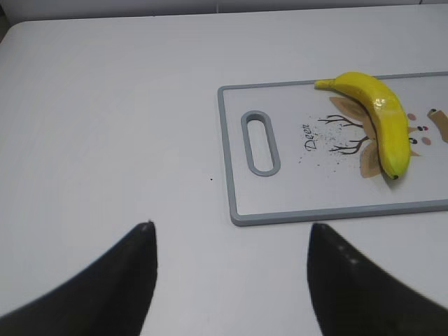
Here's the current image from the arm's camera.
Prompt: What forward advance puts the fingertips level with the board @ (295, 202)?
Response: 24.2 cm

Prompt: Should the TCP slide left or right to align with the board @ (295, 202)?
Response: right

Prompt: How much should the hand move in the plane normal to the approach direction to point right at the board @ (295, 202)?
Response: right: 7.3 cm and down: 10.9 cm

